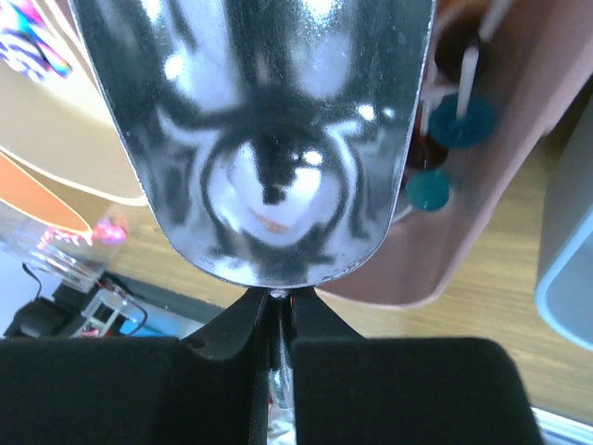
| d(the surface at [443, 249], the surface at [244, 155]) | 9.3 centimeters |
| depth of the surface at [538, 49] | 7.7 centimeters |
| the surface at [244, 155] depth from viewpoint | 8.0 centimeters |
| distance from camera to the surface at [443, 249] | 13.9 centimeters |
